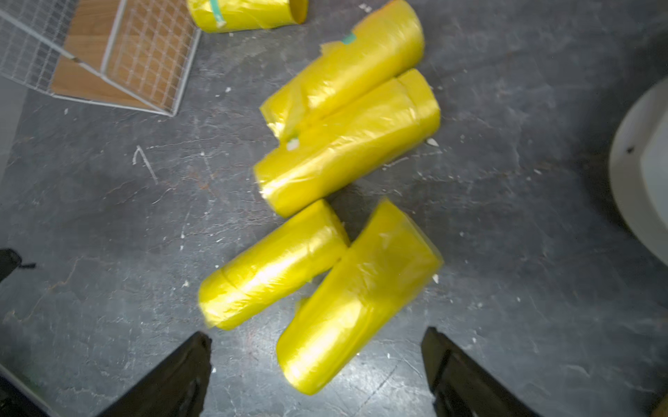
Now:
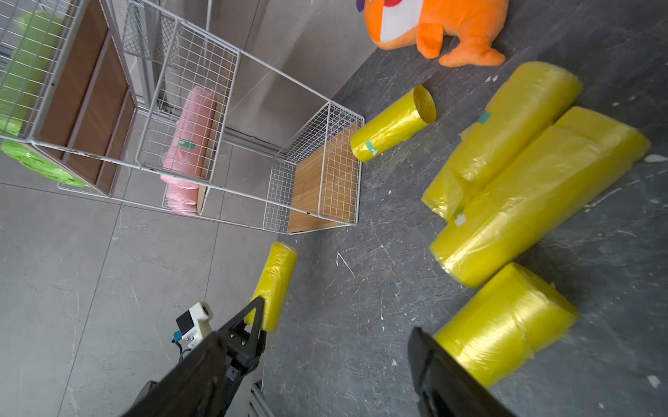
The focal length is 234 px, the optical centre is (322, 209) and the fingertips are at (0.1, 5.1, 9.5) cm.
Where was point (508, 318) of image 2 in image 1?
[303, 248]
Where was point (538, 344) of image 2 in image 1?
[318, 270]
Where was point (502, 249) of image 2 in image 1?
[319, 185]
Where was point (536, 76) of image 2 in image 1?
[401, 19]
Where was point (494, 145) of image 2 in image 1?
[347, 75]
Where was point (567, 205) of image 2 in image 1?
[376, 159]
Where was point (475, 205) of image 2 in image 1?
[311, 133]
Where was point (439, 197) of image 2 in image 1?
[280, 112]
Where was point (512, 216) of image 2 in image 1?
[338, 155]
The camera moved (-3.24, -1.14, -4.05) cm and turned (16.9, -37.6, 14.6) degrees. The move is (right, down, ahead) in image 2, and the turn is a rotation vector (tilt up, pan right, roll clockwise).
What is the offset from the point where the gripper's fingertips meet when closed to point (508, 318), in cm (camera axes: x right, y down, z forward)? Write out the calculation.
Match in image 1: (303, 248)
Lens distortion: small
Without the rotation = (303, 248) rotated by (-16.9, 37.6, -14.6) degrees = (509, 325)
Shift in y = 325 - 318 = 7 px, too small to triangulate
Estimated depth: about 17.2 cm
Right of the camera: about 13.8 cm
Down from the camera: about 7.5 cm
Offset = (right, down, depth) - fingertips = (13.8, 7.5, 17.2) - (0.1, 5.1, 9.5) = (13.7, 2.4, 7.7) cm
Between the fingers? no
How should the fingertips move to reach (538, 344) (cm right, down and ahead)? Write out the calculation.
Match in image 1: (318, 270)
Lens distortion: small, but non-square pixels can throw off triangulation
Estimated depth: about 16.5 cm
Right of the camera: about 15.3 cm
Down from the camera: about 8.9 cm
Offset = (right, down, depth) - fingertips = (15.3, 8.9, 16.5) - (0.1, 5.1, 9.5) = (15.2, 3.8, 7.0) cm
Between the fingers? no
